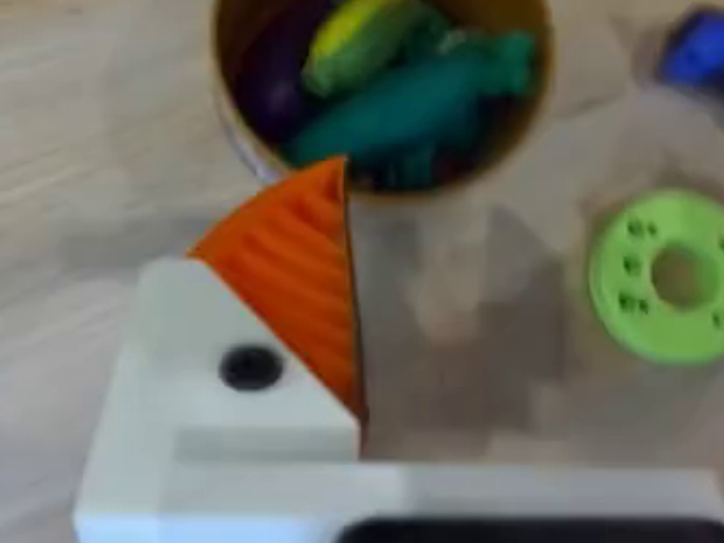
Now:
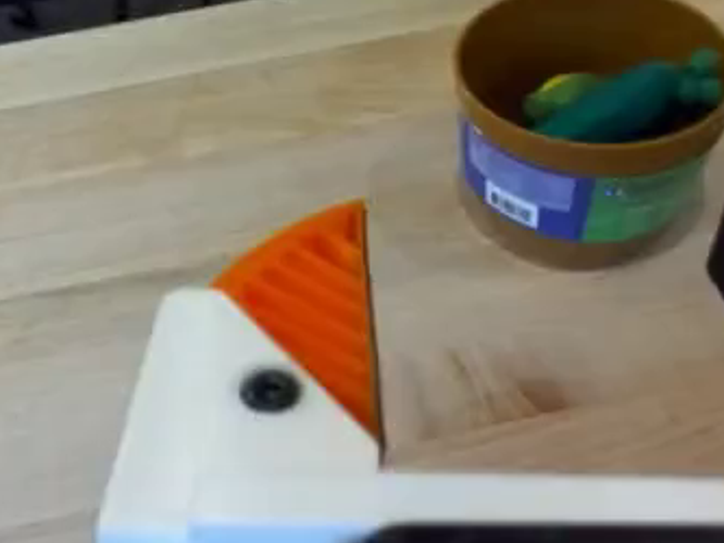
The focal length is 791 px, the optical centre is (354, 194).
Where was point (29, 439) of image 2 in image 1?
out of view
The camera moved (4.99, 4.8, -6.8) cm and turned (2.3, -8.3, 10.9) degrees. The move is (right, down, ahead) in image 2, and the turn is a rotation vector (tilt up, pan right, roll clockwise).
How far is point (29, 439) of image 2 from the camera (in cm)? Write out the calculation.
Match in image 1: out of view, so can't triangulate
Depth ~ 41.7 cm
